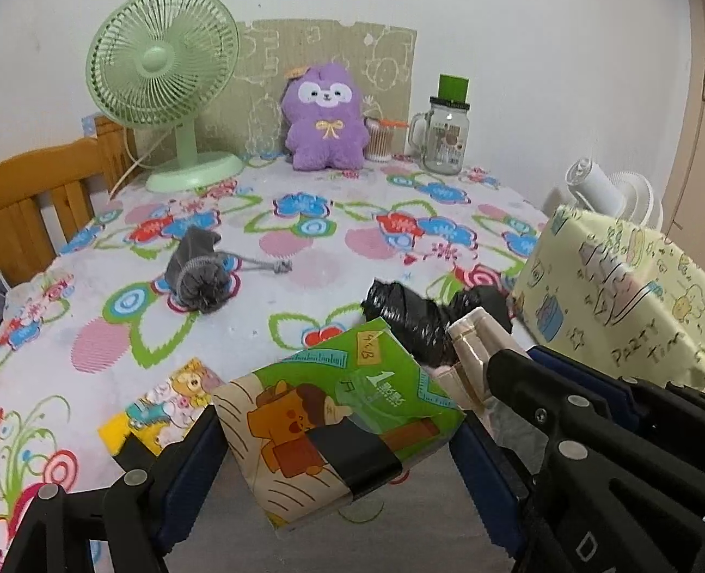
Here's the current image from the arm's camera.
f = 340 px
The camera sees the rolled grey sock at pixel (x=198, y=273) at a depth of 9 in.
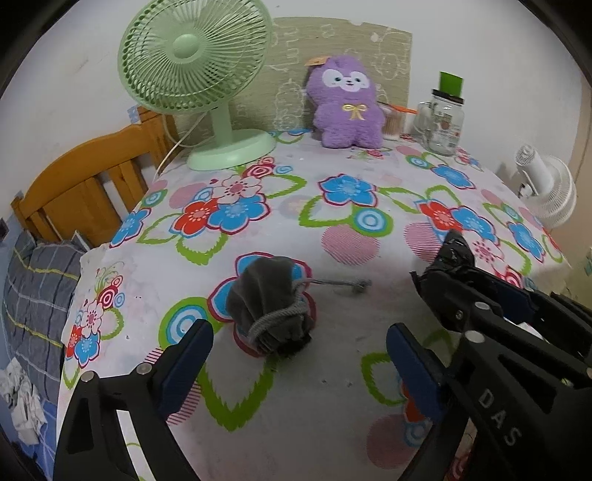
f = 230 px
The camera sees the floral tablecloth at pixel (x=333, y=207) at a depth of 10 in.
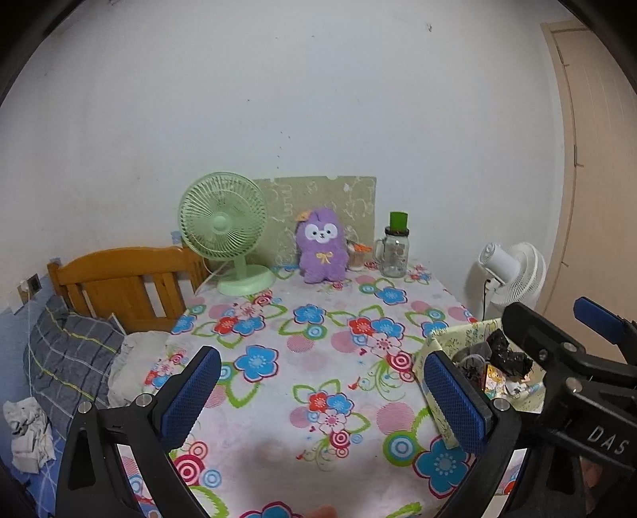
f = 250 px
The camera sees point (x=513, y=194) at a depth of 30 in.
